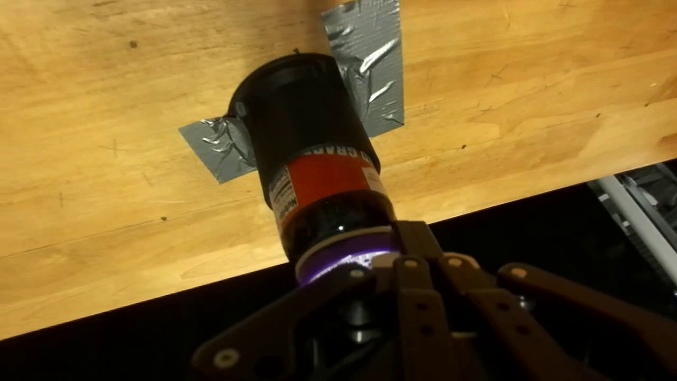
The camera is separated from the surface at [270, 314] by 100 millimetres.
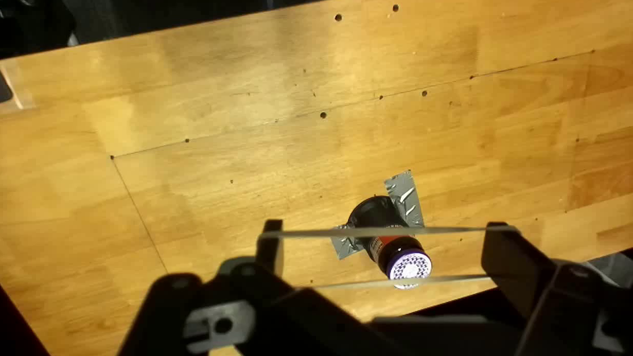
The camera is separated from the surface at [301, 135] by 562 millimetres.
